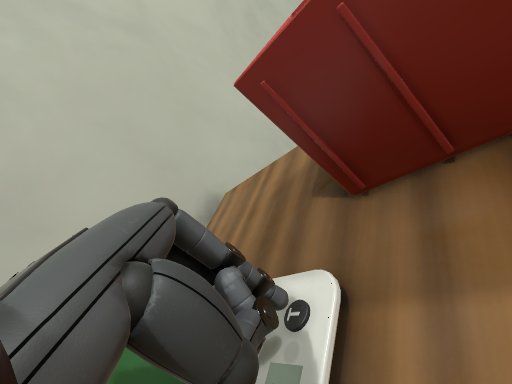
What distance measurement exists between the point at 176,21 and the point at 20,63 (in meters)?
0.361

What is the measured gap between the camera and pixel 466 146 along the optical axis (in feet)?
0.539

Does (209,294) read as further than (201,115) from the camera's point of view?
No

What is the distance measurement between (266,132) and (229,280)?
63.7 cm

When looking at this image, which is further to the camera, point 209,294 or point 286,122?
point 286,122

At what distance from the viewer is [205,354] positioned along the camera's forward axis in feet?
0.248

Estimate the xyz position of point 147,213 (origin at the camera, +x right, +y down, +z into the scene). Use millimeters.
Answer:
(-38, 8, 99)

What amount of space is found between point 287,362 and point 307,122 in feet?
0.460

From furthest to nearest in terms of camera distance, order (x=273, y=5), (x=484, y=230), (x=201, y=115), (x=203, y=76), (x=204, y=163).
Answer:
(x=273, y=5), (x=203, y=76), (x=201, y=115), (x=204, y=163), (x=484, y=230)

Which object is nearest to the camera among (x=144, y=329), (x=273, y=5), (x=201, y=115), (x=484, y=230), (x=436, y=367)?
(x=144, y=329)

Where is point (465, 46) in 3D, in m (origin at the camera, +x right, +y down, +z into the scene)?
(0.097, -0.067, 0.131)

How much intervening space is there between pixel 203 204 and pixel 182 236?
1.352 ft

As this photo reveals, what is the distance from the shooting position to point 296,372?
13.5 cm

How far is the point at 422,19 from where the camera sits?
129mm

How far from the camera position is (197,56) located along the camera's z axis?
26.13 inches

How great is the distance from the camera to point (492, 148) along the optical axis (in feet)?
0.514

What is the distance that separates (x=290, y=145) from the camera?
0.768m

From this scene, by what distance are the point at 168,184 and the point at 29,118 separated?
21.2 centimetres

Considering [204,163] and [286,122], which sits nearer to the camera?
[286,122]

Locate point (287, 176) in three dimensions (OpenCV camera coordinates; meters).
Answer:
(0.040, -0.020, 0.358)

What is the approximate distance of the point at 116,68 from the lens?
51.5 centimetres

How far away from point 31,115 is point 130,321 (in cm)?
46.2

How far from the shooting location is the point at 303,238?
0.240 meters
